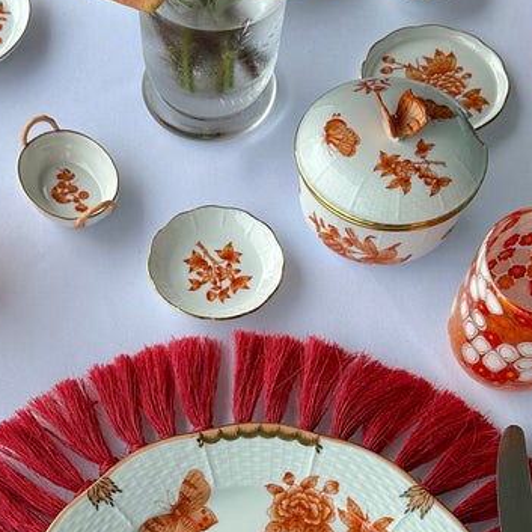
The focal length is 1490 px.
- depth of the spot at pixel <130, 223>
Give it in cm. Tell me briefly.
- About 88.3 cm.
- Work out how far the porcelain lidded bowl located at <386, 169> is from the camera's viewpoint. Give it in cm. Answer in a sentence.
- It's about 80.6 cm away.
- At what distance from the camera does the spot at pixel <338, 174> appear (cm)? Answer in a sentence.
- It's about 81.2 cm away.
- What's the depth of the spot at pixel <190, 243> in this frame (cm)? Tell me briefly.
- Depth: 86.8 cm.
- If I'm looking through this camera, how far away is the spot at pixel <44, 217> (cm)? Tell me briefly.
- About 88.8 cm from the camera.
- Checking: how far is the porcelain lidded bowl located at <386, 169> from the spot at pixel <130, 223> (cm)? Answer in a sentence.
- My estimate is 16.3 cm.
